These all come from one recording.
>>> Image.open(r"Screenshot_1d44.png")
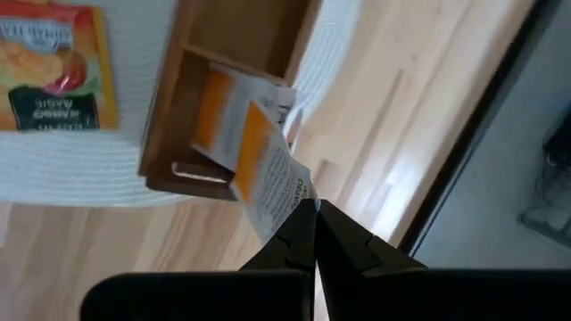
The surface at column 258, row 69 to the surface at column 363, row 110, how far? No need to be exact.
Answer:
About 12 cm
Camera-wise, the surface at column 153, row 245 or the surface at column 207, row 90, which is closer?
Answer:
The surface at column 207, row 90
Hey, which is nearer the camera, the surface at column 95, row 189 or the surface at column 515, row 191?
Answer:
The surface at column 95, row 189
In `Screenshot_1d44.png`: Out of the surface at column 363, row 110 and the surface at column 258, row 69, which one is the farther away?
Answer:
The surface at column 363, row 110
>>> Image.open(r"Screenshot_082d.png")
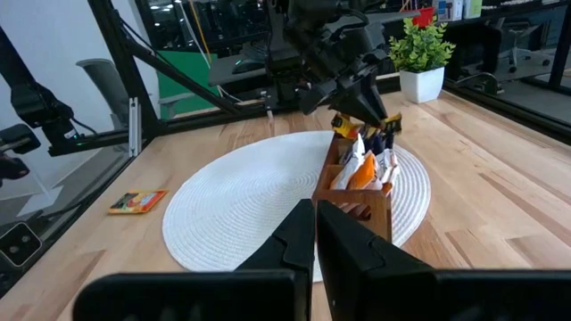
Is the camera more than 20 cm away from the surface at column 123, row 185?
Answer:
Yes
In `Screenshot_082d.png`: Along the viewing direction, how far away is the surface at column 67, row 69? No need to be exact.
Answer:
About 260 cm
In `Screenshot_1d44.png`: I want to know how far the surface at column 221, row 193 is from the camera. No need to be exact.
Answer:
About 19 cm
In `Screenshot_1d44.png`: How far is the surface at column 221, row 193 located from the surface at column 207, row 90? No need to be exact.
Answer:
About 8 cm
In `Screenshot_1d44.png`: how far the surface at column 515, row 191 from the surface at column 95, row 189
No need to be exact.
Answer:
About 275 cm
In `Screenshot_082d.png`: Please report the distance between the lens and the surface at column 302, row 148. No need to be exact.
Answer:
About 53 cm
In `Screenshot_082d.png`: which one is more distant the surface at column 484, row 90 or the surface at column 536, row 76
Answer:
The surface at column 536, row 76
